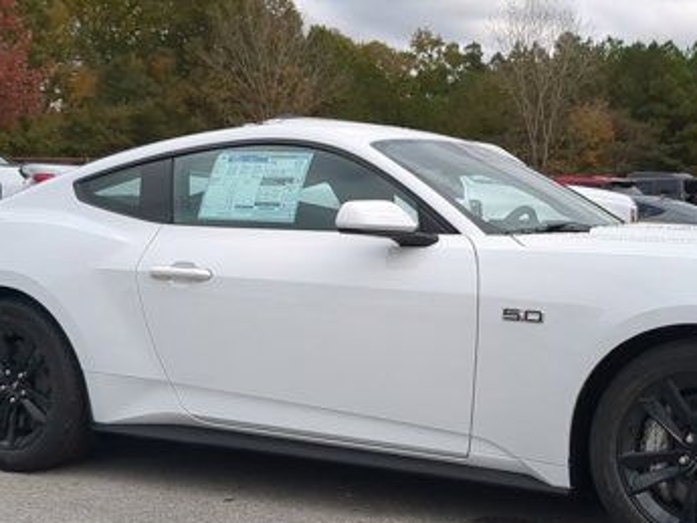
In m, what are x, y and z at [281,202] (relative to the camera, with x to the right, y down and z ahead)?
(-0.26, -0.23, 4.68)

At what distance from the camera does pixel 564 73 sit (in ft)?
172

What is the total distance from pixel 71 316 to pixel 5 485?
2.60 feet

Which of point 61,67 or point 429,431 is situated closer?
point 429,431

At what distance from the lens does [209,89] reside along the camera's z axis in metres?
54.0

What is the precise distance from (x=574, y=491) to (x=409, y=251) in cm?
106

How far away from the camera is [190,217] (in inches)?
192

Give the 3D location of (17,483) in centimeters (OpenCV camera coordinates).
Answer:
(-141, 96, 506)

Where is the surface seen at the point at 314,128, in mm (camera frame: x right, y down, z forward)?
(-136, -543, 4782)

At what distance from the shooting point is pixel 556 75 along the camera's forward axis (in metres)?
52.5

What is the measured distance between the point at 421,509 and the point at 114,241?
1.70 m

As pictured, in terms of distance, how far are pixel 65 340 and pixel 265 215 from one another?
3.50 ft

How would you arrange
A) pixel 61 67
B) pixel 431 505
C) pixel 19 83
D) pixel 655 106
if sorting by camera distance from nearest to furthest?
pixel 431 505 → pixel 19 83 → pixel 61 67 → pixel 655 106

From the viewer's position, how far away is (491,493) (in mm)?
4785

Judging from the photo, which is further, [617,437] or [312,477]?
[312,477]

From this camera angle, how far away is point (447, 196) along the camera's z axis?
4390 millimetres

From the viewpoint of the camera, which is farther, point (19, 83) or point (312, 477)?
point (19, 83)

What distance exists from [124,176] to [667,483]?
2662 mm

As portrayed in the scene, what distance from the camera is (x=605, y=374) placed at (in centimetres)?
393

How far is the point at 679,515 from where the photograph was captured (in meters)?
3.79

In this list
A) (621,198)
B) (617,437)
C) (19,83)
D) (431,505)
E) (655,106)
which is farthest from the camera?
(655,106)

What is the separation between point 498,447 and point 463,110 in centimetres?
5921

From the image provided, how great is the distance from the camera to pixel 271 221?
15.3 feet
